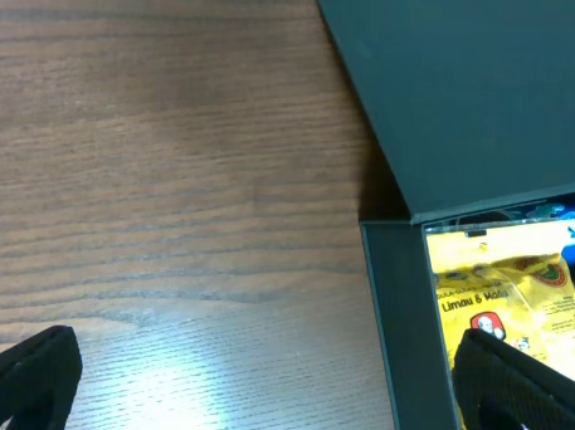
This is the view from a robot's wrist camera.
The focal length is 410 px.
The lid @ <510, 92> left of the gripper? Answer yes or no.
no
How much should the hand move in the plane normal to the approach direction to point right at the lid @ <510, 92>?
Go 0.154 m right and 0.024 m up.
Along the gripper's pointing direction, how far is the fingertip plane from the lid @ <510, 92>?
About 0.187 m, forward only.
